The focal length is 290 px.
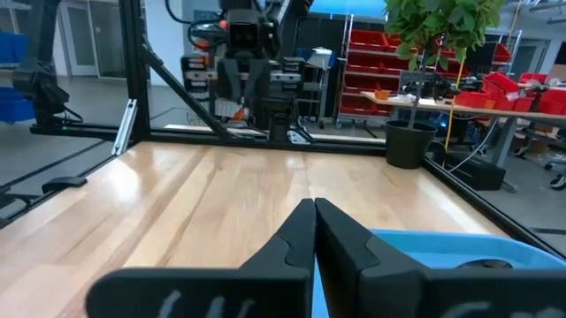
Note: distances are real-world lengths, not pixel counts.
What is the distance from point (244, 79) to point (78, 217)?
31.5 cm

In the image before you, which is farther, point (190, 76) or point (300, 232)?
point (190, 76)

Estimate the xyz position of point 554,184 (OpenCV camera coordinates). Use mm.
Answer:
(2883, 256, 3009)

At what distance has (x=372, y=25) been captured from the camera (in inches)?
180.06

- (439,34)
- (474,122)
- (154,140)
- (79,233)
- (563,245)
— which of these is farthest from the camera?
(474,122)

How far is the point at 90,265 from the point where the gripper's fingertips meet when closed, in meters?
0.328

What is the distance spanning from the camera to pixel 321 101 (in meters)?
4.473

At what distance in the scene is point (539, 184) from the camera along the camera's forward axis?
3.061 metres

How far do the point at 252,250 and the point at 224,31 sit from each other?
32.5 centimetres

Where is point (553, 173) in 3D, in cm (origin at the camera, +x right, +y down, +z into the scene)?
(325.1, 16.1, 340.5)

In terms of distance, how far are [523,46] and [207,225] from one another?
21.110 feet

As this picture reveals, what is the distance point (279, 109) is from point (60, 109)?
1.899ft

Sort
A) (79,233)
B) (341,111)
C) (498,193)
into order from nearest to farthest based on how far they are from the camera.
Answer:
(79,233)
(498,193)
(341,111)

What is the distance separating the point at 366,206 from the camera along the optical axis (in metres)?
0.500

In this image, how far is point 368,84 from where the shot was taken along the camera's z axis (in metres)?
4.775

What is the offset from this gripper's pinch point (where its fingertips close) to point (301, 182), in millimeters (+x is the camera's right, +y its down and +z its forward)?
(24, 26, 470)

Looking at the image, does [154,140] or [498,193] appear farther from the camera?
[498,193]

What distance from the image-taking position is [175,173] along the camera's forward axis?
57.6 cm

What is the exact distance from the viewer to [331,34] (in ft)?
15.029

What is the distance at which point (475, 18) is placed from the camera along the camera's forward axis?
51.8cm

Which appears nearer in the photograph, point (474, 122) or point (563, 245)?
point (563, 245)

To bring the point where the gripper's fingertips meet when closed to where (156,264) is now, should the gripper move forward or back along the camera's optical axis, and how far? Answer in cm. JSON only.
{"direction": "forward", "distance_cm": 22.1}

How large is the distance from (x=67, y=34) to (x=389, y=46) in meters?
5.271

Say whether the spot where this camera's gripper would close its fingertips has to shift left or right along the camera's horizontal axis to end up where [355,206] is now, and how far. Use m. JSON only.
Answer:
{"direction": "right", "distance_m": 0.115}

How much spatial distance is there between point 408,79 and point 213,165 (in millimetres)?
3115

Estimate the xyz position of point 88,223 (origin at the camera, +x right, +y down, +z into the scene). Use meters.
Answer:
(-0.276, 0.089, 0.398)

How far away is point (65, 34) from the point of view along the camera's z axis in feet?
15.060
